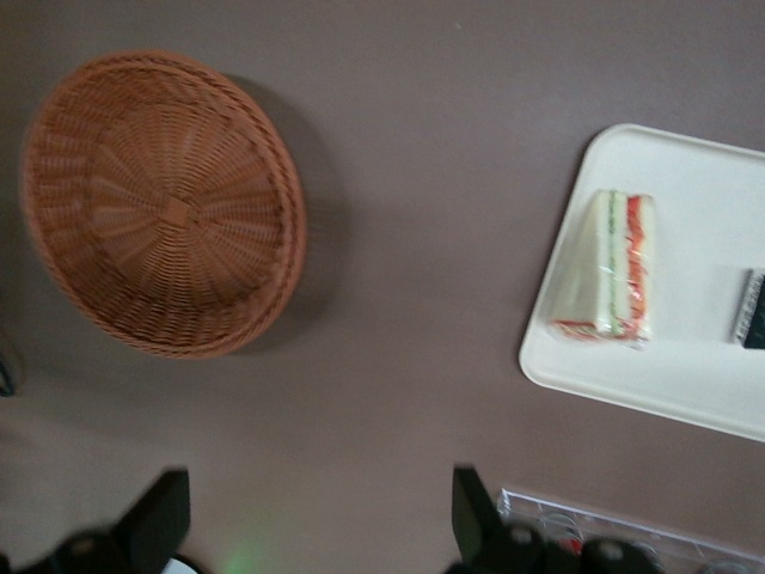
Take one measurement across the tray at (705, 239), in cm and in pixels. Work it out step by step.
Real size ≈ 26.5 cm
Opposite edges: (638, 409), (706, 142)
Size in pixels = √((706 - 638)² + (409 - 142)²) = 276 px
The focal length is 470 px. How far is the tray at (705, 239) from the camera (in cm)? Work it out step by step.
Distance = focal length · real size / size in pixels = 470 · 26.5 / 276 = 45.1 cm
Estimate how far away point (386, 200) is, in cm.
46.2
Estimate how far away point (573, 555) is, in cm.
10.4
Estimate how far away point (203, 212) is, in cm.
48.1
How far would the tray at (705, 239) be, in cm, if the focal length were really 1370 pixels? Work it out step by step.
Distance = focal length · real size / size in pixels = 1370 · 26.5 / 276 = 131.5 cm
